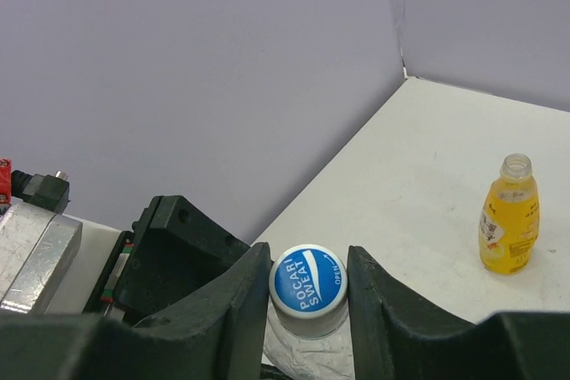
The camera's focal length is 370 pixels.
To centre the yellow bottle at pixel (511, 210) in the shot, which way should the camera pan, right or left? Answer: right
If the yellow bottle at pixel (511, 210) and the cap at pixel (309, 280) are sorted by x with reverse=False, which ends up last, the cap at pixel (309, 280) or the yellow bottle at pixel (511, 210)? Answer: the yellow bottle
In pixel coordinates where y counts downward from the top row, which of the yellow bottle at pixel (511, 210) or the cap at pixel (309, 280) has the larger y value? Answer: the cap
